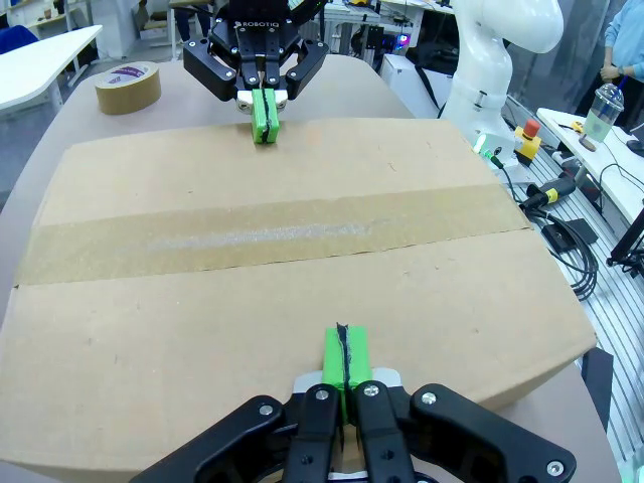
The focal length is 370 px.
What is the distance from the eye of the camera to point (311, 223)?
0.718 ft

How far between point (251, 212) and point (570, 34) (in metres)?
4.001

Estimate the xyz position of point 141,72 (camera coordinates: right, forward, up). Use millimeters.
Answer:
(-291, 498, 281)

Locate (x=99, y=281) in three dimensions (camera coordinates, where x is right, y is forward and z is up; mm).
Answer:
(-122, 175, -20)

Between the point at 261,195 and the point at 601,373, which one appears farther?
the point at 601,373

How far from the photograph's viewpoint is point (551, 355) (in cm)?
16.9

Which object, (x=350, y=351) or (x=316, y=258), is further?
(x=316, y=258)

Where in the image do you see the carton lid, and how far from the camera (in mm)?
(303, 303), 182 mm

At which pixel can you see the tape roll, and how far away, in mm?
(128, 86), 453 mm

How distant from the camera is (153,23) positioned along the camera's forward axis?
3372 millimetres

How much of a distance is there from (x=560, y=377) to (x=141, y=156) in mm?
408

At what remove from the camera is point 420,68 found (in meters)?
1.766

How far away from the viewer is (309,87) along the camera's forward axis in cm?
57.7

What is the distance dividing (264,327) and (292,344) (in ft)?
0.053

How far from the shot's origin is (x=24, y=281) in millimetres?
165

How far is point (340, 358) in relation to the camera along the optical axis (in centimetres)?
12.7

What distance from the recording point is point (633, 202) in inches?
25.00

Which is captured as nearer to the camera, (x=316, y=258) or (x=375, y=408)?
(x=375, y=408)

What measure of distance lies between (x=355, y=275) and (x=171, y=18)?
3893 millimetres
